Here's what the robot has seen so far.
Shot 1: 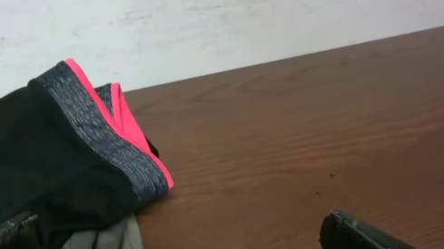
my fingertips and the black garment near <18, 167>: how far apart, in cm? 20.2cm
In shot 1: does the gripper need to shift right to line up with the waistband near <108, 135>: nope
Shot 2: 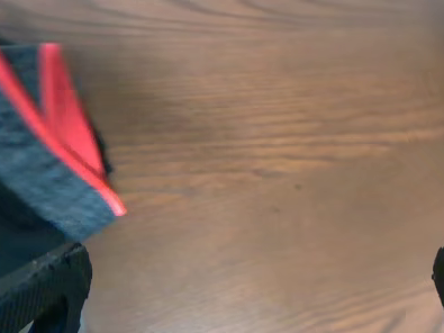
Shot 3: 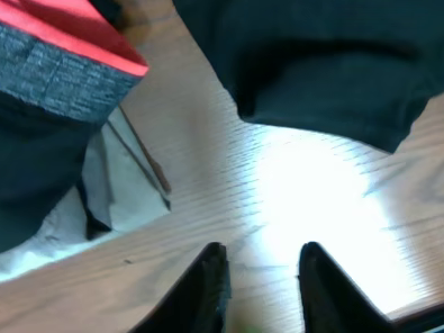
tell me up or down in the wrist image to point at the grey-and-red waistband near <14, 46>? up
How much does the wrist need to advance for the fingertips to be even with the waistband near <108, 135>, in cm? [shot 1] 19.3cm
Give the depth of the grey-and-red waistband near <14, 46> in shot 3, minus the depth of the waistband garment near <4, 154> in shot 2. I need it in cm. -5.1cm
